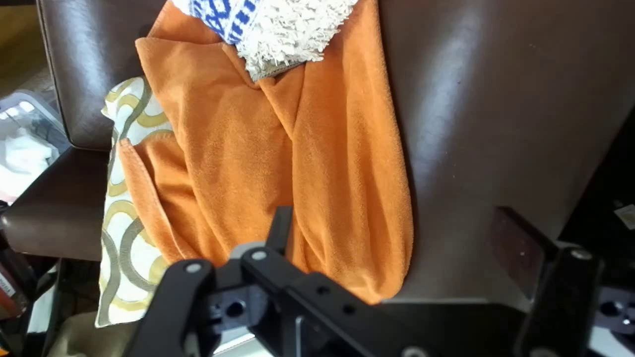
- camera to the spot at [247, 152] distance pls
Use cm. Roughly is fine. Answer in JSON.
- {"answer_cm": 51}
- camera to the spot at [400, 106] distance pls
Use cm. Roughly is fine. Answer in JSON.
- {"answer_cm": 48}
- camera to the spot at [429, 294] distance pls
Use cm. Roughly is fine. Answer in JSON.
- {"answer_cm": 54}
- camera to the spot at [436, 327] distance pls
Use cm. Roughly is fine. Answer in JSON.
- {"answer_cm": 9}
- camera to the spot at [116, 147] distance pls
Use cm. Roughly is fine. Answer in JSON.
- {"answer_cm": 56}
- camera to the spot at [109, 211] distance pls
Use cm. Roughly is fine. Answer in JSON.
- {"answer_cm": 57}
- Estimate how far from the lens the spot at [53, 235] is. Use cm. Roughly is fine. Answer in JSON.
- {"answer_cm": 67}
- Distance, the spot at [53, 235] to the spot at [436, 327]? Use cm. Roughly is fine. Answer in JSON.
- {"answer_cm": 79}
